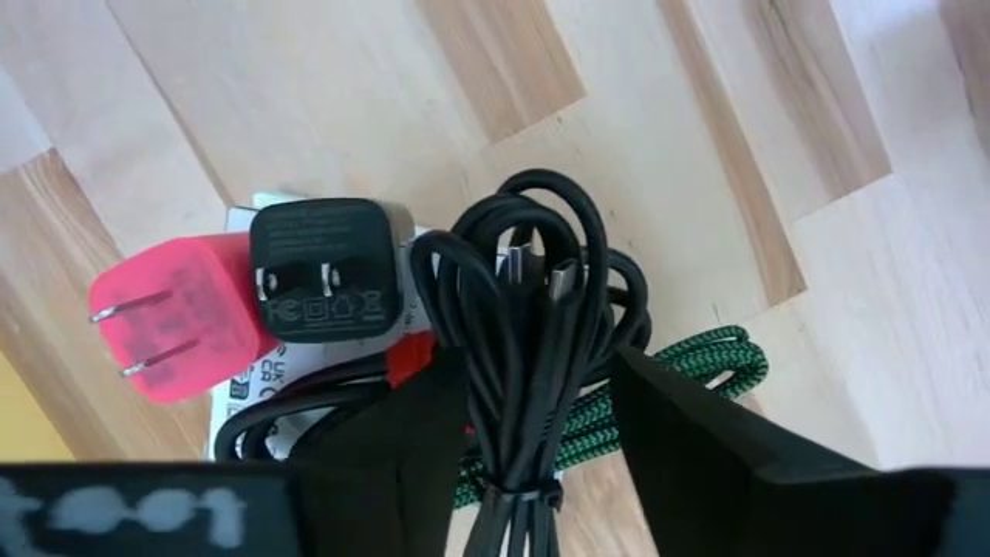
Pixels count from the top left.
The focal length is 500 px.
If a scanner swept across the photo starting from its right edge, which would it reach first, the black plug block located at column 325, row 240 or the pink-red plug located at column 174, row 304?
the black plug block

With only rightward moves allowed in the camera's view, which of the black plug block located at column 325, row 240 or the pink-red plug located at column 174, row 304 should be moved to close the gap between them?
the pink-red plug

